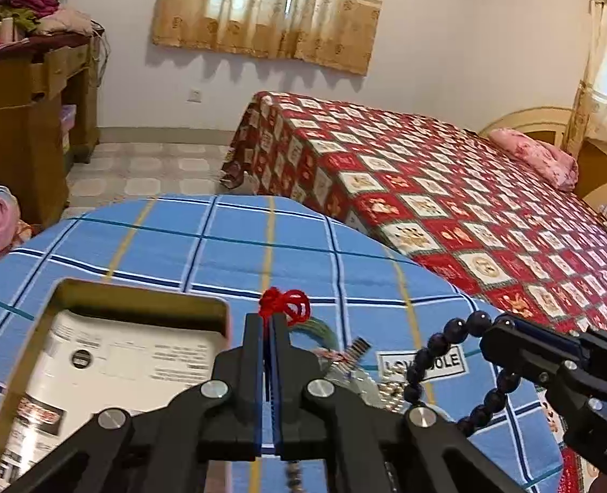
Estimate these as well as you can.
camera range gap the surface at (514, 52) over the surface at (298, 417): 1.73 m.
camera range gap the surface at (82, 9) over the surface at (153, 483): 1.21 m.
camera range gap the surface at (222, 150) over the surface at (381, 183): 1.47 m.
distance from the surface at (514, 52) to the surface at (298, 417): 2.82 m.
